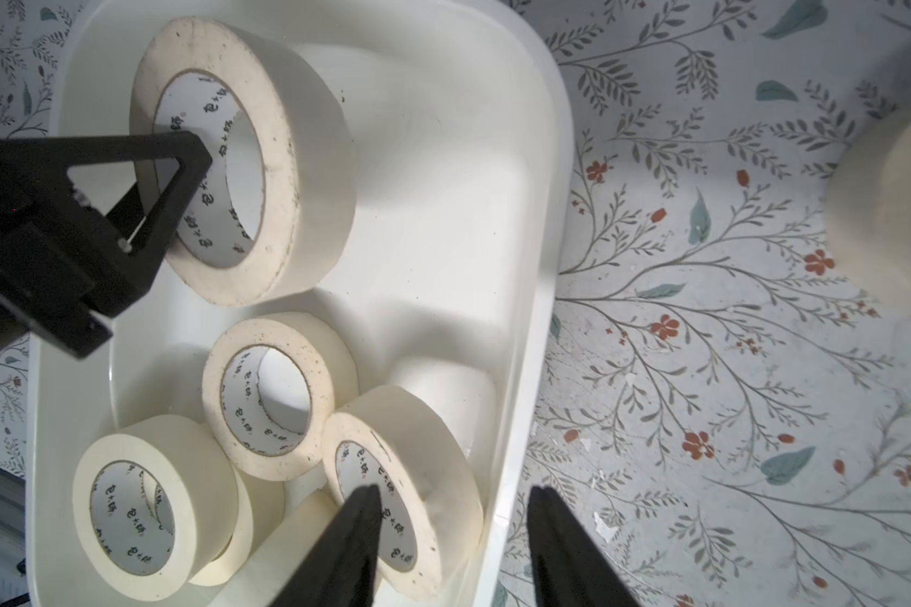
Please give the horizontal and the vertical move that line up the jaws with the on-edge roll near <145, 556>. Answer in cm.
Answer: Left by 23.5 cm; down by 19.7 cm
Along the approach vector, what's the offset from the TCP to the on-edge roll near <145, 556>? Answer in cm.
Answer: Roughly 10.0 cm
